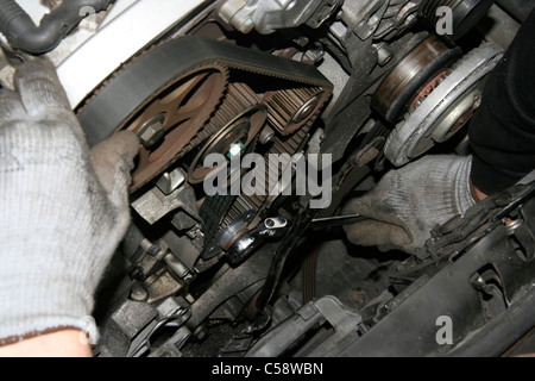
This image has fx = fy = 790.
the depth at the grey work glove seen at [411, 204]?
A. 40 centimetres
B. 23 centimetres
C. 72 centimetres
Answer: C
